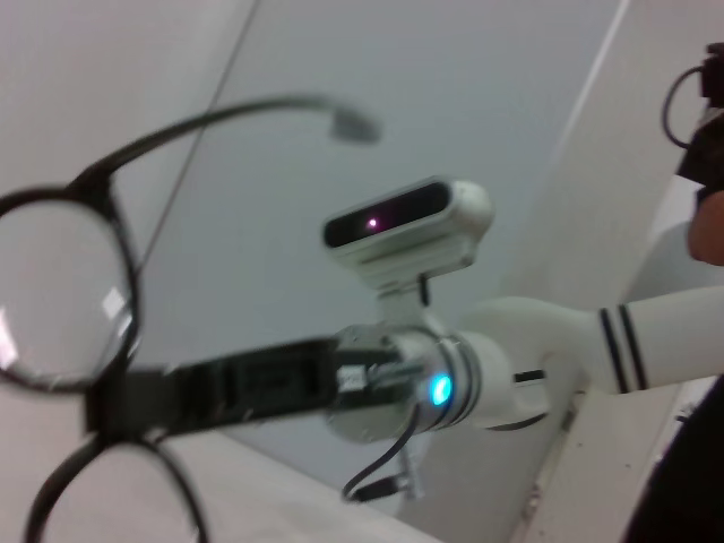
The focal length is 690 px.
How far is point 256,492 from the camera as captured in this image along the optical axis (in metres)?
0.67

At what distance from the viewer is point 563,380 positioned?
1.84 meters

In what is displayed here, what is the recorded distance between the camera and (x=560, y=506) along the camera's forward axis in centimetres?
178.5

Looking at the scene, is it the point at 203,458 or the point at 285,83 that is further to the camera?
the point at 285,83

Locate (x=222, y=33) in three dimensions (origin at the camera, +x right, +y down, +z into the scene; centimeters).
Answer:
(-14.7, -26.8, 77.0)

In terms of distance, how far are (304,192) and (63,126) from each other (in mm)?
286

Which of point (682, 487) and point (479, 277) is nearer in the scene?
point (479, 277)

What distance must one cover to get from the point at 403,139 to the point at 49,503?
1.655ft

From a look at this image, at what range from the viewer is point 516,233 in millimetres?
756

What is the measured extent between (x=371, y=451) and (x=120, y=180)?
15.53 inches

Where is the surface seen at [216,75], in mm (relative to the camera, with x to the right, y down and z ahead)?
(-159, -231, 800)

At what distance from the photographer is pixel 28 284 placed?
62.0 centimetres

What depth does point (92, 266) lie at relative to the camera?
710mm

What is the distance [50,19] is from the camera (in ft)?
1.71

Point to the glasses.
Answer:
(68,294)

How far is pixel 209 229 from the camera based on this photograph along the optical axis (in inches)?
31.72

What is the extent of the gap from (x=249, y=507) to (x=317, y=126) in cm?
42.0

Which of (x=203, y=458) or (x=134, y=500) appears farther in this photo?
(x=203, y=458)
